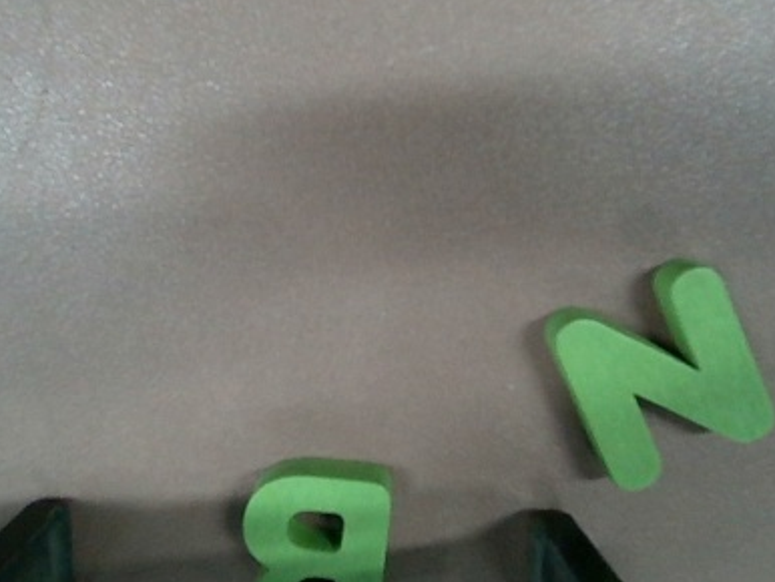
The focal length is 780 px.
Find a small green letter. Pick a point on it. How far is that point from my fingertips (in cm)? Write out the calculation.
Where the fingertips would meet: at (302, 537), depth ~ 16.4 cm
Small green letter: at (316, 520), depth ~ 13.8 cm
Forward = object depth - fingertip depth = 13.8 - 16.4 = -2.6 cm
Right of the fingertips ~ 0.4 cm
Down from the fingertips ~ -1.3 cm
Straight-line distance = sqrt(forward**2 + right**2 + down**2) = sqrt((-2.6)**2 + 0.4**2 + (-1.3)**2) = 2.9 cm
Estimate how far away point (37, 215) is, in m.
0.13
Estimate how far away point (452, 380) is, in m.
0.14
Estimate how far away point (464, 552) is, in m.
0.14
